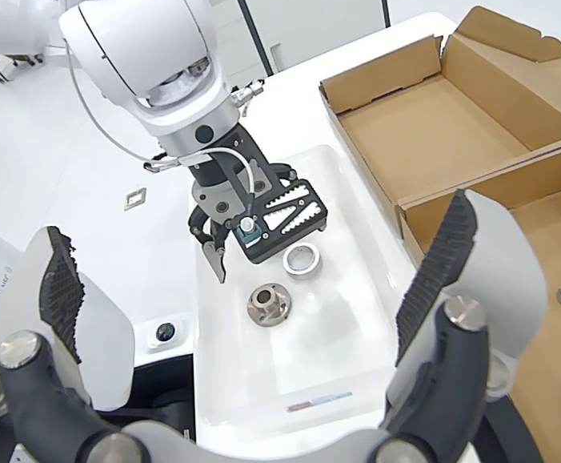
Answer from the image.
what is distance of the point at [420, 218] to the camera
Estimated at 0.439 m.
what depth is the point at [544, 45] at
That's 0.675 m.
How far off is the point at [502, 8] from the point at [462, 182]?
They're about 2.149 m apart.
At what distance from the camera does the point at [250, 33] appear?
1.031 m from the camera.
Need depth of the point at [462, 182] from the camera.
0.424 m, roughly.
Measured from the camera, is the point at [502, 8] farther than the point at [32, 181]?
No.
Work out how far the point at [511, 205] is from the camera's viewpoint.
The point at [511, 205] sits about 0.454 m away.
